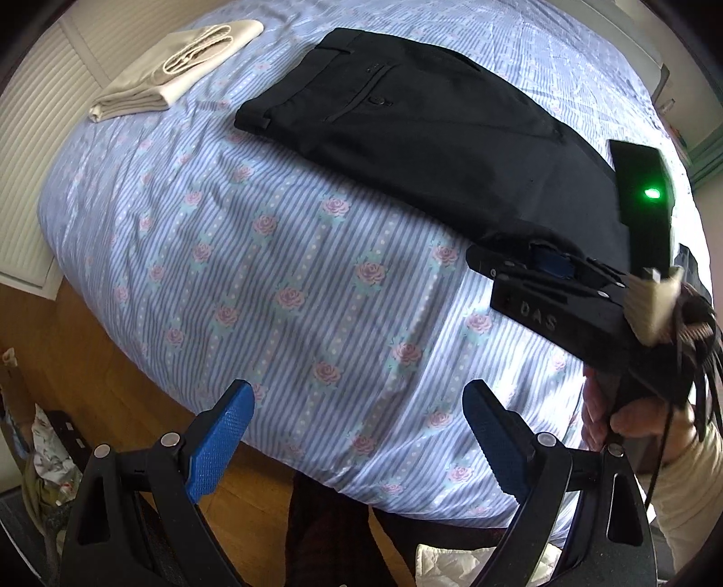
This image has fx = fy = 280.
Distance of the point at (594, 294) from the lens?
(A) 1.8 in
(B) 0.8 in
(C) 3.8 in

C

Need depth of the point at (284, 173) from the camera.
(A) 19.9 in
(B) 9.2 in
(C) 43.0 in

B

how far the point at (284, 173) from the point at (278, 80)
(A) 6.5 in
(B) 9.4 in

A

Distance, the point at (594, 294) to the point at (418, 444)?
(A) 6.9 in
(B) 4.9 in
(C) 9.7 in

A

